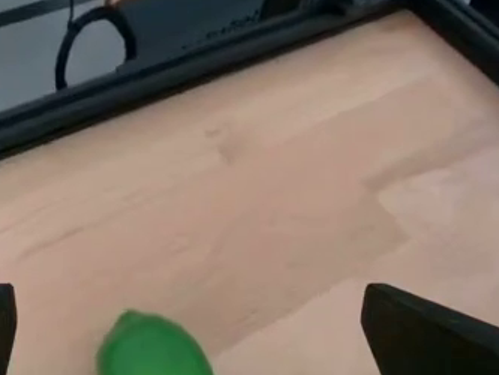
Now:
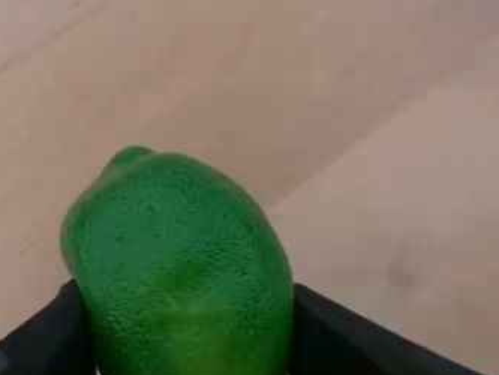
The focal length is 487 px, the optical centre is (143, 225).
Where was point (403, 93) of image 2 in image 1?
[325, 283]
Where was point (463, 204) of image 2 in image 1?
[358, 358]
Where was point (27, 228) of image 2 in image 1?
[83, 335]
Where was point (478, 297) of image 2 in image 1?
out of view
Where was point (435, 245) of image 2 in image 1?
out of view
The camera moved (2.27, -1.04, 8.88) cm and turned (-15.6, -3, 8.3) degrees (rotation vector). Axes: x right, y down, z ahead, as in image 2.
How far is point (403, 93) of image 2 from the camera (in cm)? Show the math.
Same point in image 1: (325, 283)
Lens distortion: small
With the camera's turn undone = (325, 283) rotated by (15.6, 3, -8.3) degrees = (354, 120)
Parallax in x = 354 - 403 = -49 px
Pixels from centre = 354 - 143 = 211 px
Depth = (focal length × move right - pixels from centre × move ahead) / parallax = (487 × 2.27 - 211 × 8.88) / (-49) = (1105.49 - 1873.68) / (-49) = -768.19 / (-49) = 15.7 cm
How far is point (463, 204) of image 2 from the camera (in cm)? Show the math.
Same point in image 1: (358, 358)
Lens distortion: small
With the camera's turn undone = (358, 358) rotated by (15.6, 3, -8.3) degrees = (390, 190)
Parallax in x = 390 - 463 = -73 px
Pixels from centre = 390 - 143 = 247 px
Depth = (focal length × move right - pixels from centre × move ahead) / parallax = (487 × 2.27 - 247 × 8.88) / (-73) = (1105.49 - 2193.36) / (-73) = -1087.87 / (-73) = 14.9 cm
